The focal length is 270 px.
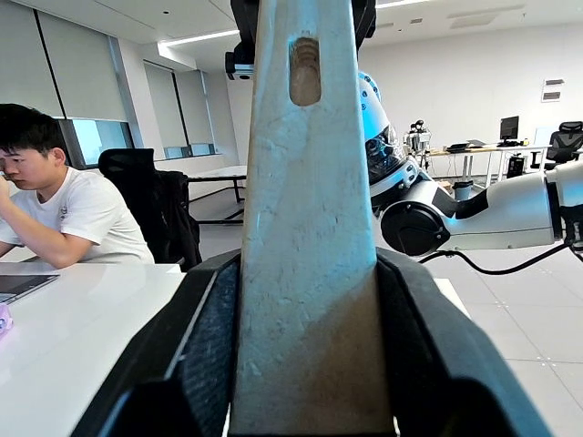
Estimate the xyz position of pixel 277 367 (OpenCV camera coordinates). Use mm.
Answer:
(-6, 32, 67)

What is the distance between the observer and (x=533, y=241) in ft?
0.97

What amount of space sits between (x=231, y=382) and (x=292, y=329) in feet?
0.07

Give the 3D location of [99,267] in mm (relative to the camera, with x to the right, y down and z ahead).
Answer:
(-647, 100, 888)

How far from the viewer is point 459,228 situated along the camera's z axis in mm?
322

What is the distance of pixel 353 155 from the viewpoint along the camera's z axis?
0.277 feet

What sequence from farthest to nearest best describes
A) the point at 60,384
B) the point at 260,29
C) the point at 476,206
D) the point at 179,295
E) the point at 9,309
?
1. the point at 9,309
2. the point at 60,384
3. the point at 476,206
4. the point at 260,29
5. the point at 179,295

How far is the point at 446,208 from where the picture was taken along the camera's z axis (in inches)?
12.95

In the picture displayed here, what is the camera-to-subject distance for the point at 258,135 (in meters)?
0.09

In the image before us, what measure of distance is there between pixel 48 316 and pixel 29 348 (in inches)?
4.87

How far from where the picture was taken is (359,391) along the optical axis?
0.07m

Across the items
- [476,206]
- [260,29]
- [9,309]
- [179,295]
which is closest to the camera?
[179,295]

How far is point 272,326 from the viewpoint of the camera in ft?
0.23

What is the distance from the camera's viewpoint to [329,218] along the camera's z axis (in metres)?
0.08

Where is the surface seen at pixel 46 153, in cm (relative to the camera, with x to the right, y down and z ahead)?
(-80.9, -26.3, 87.5)

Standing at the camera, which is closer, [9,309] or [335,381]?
[335,381]

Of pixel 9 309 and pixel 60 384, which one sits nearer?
pixel 60 384

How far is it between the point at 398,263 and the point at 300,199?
33mm

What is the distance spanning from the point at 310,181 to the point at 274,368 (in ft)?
0.17

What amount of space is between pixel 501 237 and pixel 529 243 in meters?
0.03

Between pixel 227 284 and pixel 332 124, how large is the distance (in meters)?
0.06

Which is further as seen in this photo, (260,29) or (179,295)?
(260,29)

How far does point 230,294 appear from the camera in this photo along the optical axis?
71 mm
